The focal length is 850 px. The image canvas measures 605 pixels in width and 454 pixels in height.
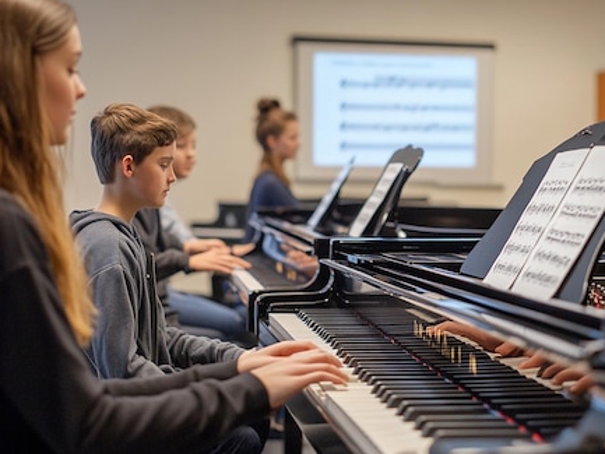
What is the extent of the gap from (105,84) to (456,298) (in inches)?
200

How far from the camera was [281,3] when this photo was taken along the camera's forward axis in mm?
6454

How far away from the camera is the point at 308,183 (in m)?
6.59

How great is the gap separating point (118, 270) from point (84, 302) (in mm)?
605

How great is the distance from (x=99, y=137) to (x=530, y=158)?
17.6ft

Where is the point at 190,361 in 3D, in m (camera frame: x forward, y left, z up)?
(2.12, 0.28, -0.34)

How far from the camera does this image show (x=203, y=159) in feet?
21.1

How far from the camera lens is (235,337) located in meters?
3.84

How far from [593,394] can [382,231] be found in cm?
196

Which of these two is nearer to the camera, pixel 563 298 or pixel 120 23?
pixel 563 298

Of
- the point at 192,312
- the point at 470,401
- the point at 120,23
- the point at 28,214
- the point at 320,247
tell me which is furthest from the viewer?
the point at 120,23

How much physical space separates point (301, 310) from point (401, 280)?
470mm

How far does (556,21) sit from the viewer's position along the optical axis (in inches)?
274

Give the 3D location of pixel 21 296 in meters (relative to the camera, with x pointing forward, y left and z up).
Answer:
(1.01, 0.34, -0.08)

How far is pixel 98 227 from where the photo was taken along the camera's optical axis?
1897 millimetres

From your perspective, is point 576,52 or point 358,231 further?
point 576,52

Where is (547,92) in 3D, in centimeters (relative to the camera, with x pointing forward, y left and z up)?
(699, -197, 108)

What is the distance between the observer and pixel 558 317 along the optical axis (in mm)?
1278

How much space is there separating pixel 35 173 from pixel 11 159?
39 mm

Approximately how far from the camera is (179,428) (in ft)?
3.77

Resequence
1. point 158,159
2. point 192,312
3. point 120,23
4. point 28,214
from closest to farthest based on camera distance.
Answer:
point 28,214
point 158,159
point 192,312
point 120,23

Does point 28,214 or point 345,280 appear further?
point 345,280

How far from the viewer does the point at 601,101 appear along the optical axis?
7.01 meters
